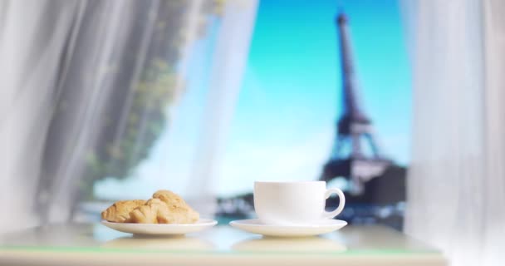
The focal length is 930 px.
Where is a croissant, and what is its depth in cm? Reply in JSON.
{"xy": [121, 210], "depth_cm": 124.1}
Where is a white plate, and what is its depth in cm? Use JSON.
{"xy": [161, 227], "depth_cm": 119.4}
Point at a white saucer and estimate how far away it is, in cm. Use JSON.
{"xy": [288, 229], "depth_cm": 118.1}
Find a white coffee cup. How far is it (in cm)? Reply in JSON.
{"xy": [294, 202], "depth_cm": 120.6}
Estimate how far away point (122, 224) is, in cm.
121.3
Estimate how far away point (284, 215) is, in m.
1.214
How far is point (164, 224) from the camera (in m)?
1.201
